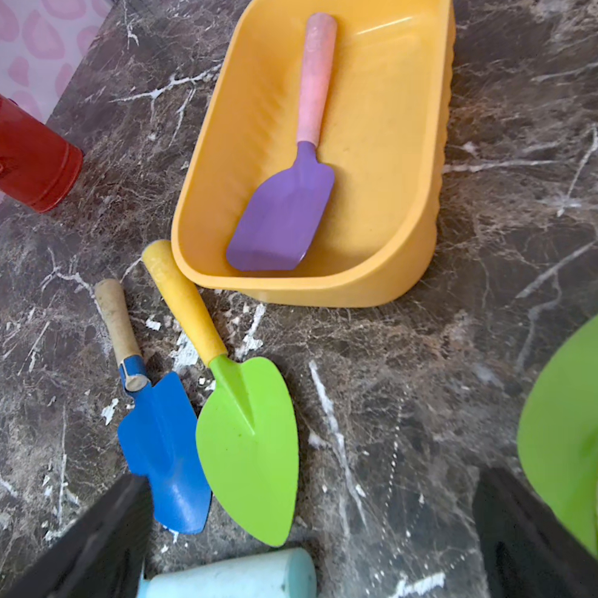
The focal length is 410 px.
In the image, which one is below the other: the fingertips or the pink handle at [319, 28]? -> the fingertips
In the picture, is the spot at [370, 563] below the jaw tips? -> yes
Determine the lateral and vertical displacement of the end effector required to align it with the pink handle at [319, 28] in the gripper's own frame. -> 0.9 cm to the right, then 10.0 cm up
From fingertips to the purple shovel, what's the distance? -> 21.3 cm
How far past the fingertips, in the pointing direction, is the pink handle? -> 29.1 cm
